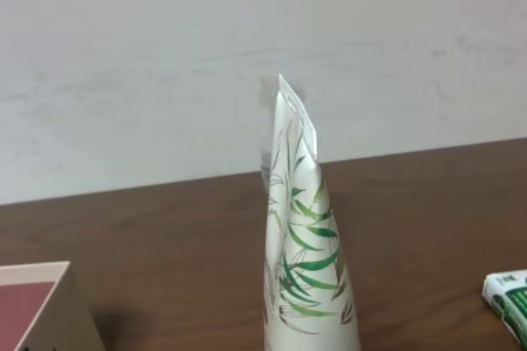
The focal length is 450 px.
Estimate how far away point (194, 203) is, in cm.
54.7
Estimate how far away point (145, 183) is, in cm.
59.9
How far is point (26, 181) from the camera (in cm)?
58.5
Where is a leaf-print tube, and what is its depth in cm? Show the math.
Location: (313, 347)
Edge pixels: (265, 281), (347, 276)
Span in the image = sqrt((347 - 265)**2 + (281 - 276)**2) = 82 px
Real span ~ 3.2 cm
Depth = focal length * real span / span in the image = 450 * 3.2 / 82 = 17.6 cm
